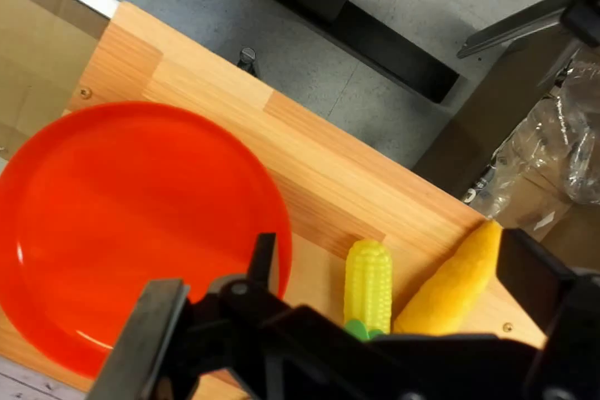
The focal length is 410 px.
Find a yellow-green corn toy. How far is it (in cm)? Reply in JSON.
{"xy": [368, 261], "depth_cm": 26.9}
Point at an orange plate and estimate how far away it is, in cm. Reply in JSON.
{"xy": [136, 200], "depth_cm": 27.2}
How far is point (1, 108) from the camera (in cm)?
34.3
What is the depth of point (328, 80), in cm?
86.2
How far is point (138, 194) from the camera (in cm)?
27.1
